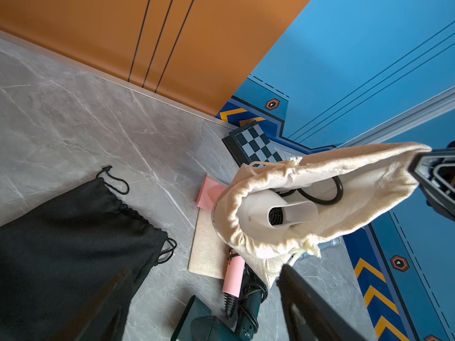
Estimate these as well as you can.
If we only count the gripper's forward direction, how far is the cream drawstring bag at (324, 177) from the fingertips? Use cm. About 8.5 centimeters.
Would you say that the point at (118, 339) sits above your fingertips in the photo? No.
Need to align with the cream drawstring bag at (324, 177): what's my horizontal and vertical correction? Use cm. 10.4 centimeters to the right, 0.4 centimeters up.
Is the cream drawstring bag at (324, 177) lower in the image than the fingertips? No.
